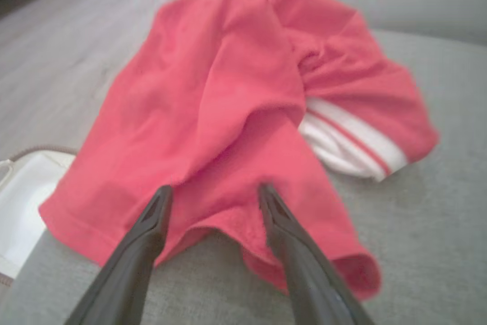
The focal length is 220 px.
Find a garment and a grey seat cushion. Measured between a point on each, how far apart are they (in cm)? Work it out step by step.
Garment: at (249, 69), depth ≈ 13.4 cm
Grey seat cushion: at (425, 215), depth ≈ 11.6 cm
Gap across the image ≈ 12.8 cm
Depth gap = 13.4 − 11.6 = 1.8 cm
Total distance = √(gap across the image² + depth gap²) = √(12.8² + 1.8²) = 12.9 cm
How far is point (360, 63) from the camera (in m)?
0.134
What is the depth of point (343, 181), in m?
0.132
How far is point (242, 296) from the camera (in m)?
0.105
